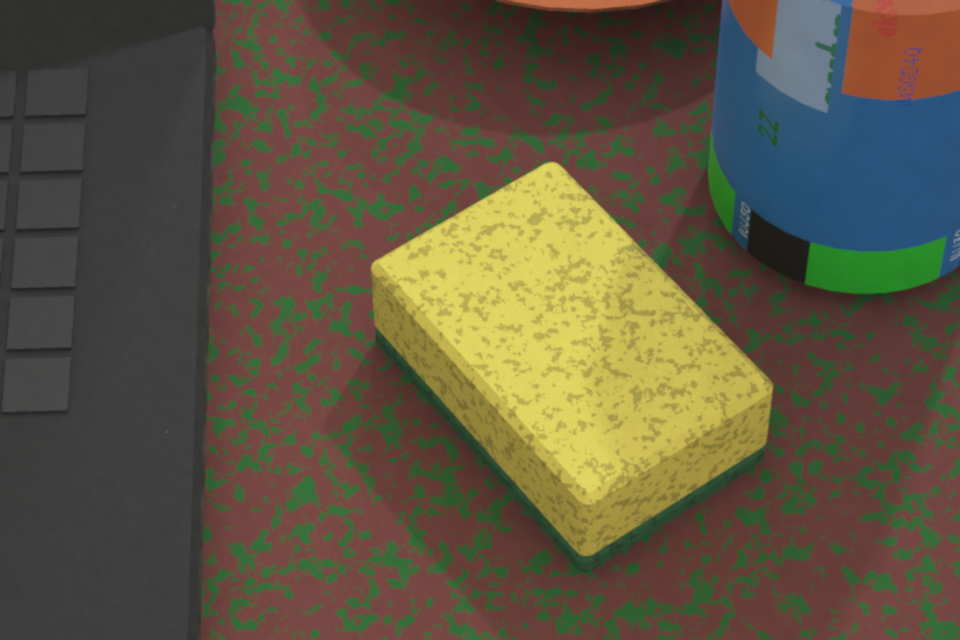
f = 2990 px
[request] real length of the sponge seen at [570, 364] (centimeters)?
[reply] 9.3 centimetres
[request] I'd like to know the width of the sponge seen at [570, 364]. [centimeters]
[reply] 6.4 centimetres
[request] Camera-to-sponge seen at [570, 364] range (centimeters)?
[reply] 71.0 centimetres
